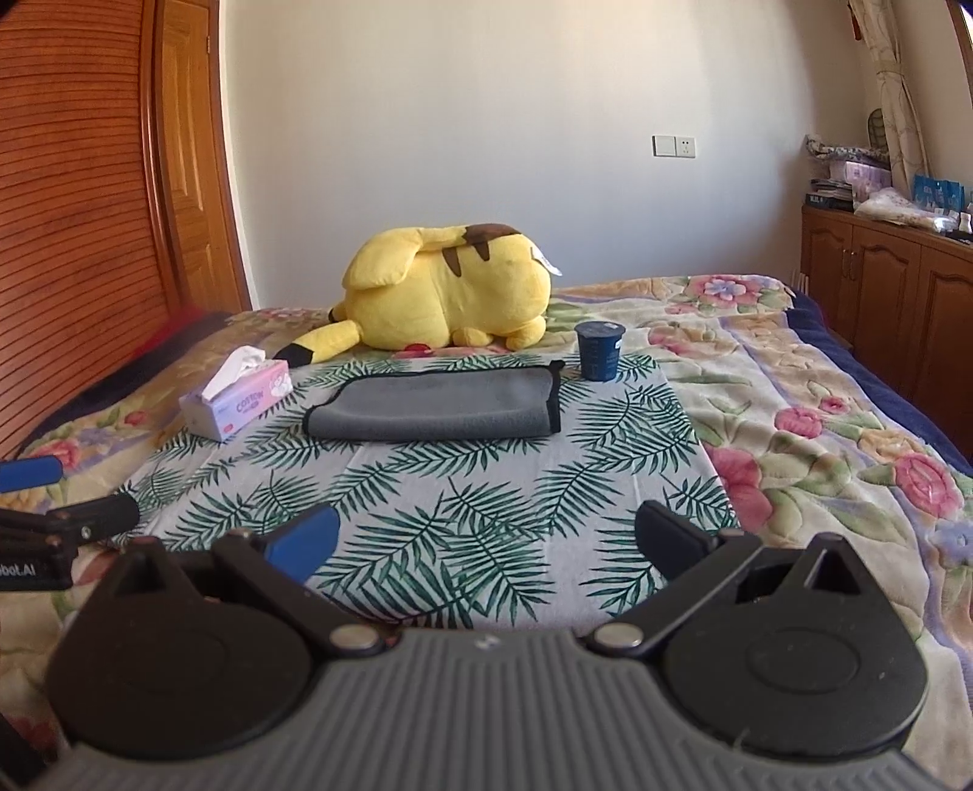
the dark blue cup real width (centimetres) = 5
the dark blue cup length (centimetres) = 8
which nearer the pink tissue box located at (218, 418) or the floral blanket located at (806, 457) = floral blanket
